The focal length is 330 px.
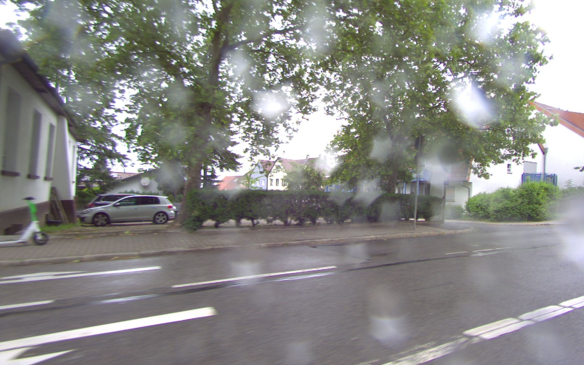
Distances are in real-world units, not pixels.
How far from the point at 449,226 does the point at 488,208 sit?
11599 millimetres

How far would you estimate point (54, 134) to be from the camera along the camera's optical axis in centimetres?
1662

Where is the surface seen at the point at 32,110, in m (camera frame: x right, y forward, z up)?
(-10.45, 13.51, 2.78)

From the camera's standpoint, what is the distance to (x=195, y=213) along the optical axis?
34.7 ft

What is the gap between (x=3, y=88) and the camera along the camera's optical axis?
9.63 meters

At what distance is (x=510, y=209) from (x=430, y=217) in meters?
7.58

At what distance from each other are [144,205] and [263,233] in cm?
874

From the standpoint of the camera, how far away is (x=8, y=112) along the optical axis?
35.6 feet

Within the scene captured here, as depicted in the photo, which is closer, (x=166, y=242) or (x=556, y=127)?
(x=166, y=242)

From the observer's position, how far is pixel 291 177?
1095 inches

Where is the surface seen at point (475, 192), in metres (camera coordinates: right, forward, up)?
(14.94, 26.04, -0.81)

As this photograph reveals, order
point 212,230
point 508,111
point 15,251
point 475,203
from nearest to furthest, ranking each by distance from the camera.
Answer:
point 15,251, point 212,230, point 508,111, point 475,203

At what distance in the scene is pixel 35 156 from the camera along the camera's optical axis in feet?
44.5

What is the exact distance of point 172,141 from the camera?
930 cm

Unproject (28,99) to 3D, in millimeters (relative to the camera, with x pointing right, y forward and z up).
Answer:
(-9422, 11988, 2848)

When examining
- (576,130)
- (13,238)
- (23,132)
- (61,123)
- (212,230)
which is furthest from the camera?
(576,130)

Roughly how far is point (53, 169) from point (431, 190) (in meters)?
19.3

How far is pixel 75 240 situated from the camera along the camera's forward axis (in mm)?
8384

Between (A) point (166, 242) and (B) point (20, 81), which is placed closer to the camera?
(A) point (166, 242)

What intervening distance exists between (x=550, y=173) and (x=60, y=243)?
37958mm

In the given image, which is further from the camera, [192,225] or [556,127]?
[556,127]

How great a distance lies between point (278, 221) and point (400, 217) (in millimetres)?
6049

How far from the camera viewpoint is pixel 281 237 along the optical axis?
379 inches
